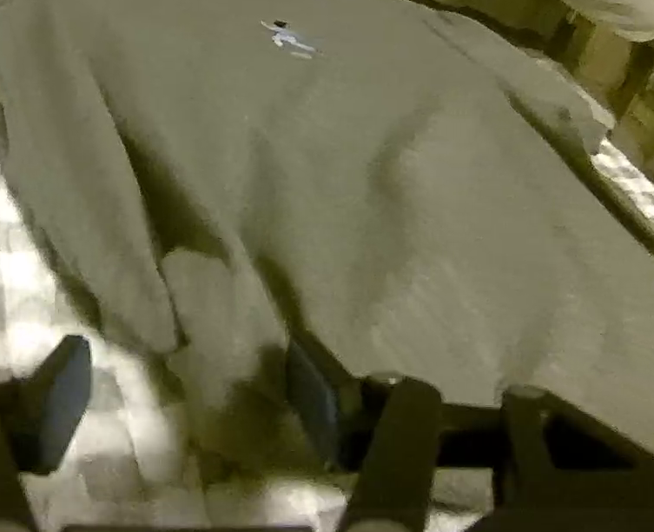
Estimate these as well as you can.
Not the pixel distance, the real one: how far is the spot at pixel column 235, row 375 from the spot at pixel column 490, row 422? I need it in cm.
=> 8.8 centimetres
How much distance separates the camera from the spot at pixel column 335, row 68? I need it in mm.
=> 406 millimetres
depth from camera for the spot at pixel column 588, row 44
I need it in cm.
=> 219.4 centimetres
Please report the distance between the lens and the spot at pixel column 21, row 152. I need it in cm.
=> 21.3 centimetres
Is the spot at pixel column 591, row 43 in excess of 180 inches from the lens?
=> no
